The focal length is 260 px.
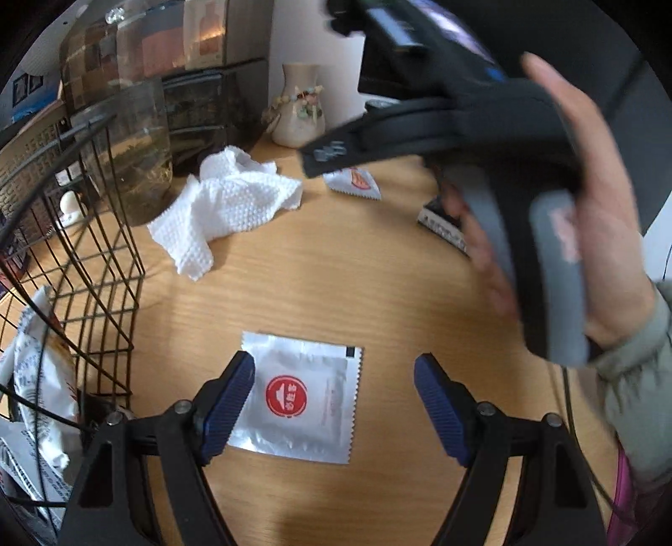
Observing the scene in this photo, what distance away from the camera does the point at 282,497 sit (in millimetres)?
91

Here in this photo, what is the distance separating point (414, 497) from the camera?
0.309 ft

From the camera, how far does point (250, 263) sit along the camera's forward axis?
171 mm

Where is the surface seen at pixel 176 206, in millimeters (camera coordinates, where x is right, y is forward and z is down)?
(-129, 177, -66)

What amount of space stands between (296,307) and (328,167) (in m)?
0.09

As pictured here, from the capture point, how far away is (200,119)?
0.18 metres

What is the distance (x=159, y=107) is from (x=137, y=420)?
0.743 feet

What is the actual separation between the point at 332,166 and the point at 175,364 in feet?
0.43

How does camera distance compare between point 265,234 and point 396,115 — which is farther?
point 265,234

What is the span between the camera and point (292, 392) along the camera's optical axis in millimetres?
122

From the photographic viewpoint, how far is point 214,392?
0.08m

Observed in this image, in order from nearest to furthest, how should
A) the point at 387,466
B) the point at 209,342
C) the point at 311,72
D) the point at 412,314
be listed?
the point at 387,466, the point at 209,342, the point at 412,314, the point at 311,72

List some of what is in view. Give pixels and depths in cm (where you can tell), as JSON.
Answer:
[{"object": "dark box", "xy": [445, 227], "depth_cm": 19.6}, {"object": "black wire basket", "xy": [97, 261]}, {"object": "clear glass jar", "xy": [135, 156]}, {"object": "flat square foil sachet", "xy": [300, 397], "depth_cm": 12.1}, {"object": "cream ceramic vase", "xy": [299, 111], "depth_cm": 24.9}]

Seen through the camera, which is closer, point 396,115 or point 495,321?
point 396,115

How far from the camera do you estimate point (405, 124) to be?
6.8cm

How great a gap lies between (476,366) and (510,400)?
3.6 centimetres

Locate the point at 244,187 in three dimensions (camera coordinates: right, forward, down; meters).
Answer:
(-0.069, 0.182, -0.077)

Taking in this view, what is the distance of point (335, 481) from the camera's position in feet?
0.32
